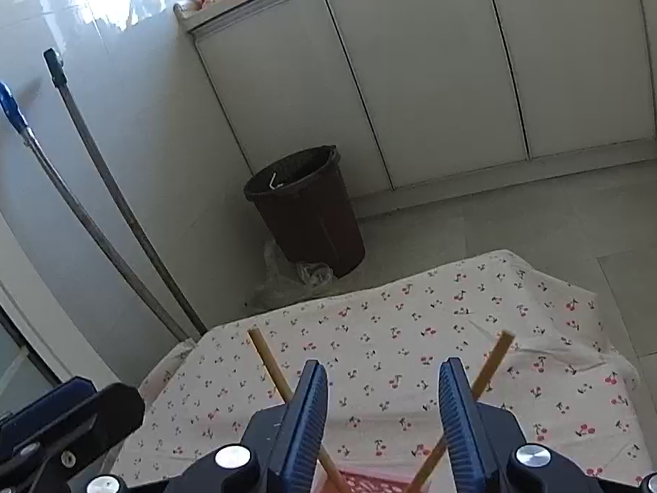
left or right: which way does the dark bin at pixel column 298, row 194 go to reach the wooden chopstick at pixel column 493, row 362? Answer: Right.
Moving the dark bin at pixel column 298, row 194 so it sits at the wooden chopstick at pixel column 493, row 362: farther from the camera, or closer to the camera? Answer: Closer.
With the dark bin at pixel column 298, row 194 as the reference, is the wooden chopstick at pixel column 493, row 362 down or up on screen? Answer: Down.
